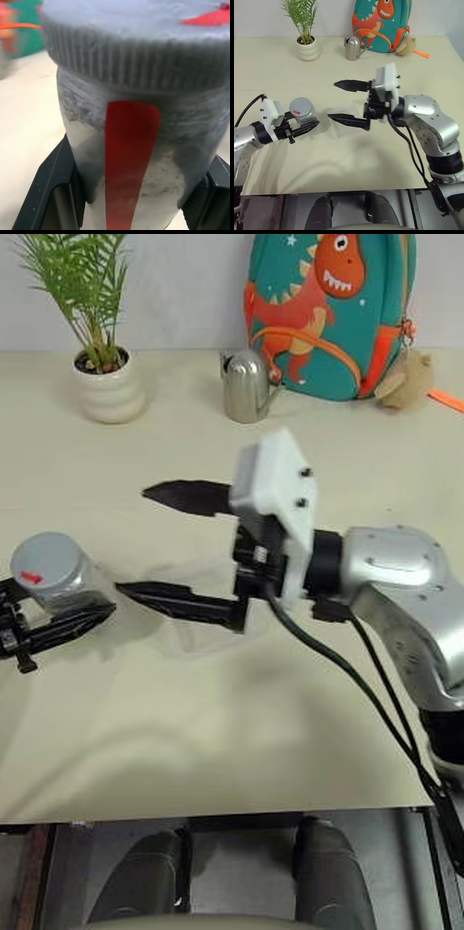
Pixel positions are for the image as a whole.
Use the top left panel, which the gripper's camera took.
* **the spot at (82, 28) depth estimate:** 4.4 cm
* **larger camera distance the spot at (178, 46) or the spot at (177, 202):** the spot at (177, 202)
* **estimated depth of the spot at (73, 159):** 6.6 cm
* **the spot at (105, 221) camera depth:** 7.0 cm
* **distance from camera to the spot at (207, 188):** 5.9 cm
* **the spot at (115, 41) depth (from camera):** 4.3 cm
